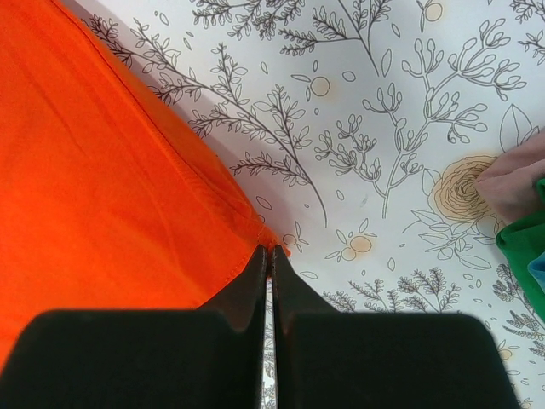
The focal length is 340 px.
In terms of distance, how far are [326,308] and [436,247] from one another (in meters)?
0.140

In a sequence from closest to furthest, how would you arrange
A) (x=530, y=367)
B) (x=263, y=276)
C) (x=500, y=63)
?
(x=263, y=276) < (x=500, y=63) < (x=530, y=367)

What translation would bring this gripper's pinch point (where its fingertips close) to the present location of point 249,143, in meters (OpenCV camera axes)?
(-0.011, -0.053, 0.027)

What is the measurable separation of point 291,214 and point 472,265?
11.3 centimetres

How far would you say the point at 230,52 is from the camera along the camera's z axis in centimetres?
15.5

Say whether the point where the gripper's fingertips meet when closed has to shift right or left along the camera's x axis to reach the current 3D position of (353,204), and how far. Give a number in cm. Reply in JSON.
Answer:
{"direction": "right", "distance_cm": 4.7}

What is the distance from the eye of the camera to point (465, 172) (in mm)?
171

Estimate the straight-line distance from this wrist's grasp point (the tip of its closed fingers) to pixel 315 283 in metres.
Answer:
0.081

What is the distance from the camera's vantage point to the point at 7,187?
192mm

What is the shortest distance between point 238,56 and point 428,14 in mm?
84

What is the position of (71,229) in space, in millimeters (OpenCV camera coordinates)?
(-122, 13, 202)

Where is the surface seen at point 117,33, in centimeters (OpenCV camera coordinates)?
(-7.4, -8.2, 15.6)

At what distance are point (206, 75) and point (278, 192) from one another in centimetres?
7.1

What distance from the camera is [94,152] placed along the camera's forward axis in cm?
17.0

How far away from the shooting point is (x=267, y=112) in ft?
0.550

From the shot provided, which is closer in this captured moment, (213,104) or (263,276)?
(263,276)

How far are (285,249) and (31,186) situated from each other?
0.151 m

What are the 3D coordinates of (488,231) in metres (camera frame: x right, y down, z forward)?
(0.121, 0.013, 0.186)

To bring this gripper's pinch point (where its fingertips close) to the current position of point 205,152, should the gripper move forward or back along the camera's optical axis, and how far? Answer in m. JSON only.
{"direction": "forward", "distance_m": 0.023}

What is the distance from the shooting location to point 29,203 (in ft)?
0.643

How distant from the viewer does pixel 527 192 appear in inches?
5.90

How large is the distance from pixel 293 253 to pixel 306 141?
72 millimetres

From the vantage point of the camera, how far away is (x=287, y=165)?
0.591 feet

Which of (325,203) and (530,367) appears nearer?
(325,203)

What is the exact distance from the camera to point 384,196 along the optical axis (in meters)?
0.183

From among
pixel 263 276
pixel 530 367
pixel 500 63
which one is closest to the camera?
pixel 263 276
